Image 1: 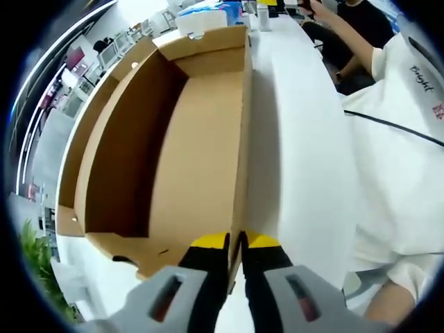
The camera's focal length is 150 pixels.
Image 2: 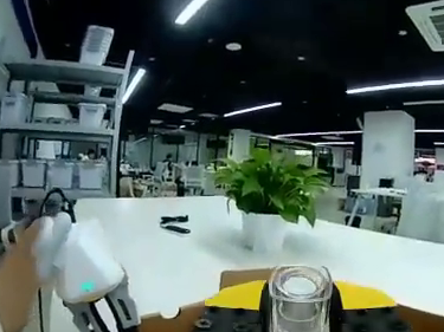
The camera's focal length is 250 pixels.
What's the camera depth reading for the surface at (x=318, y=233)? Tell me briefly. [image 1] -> Depth: 12.9 cm.
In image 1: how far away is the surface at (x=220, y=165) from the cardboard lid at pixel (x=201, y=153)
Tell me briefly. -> Straight line: 3.0 cm.
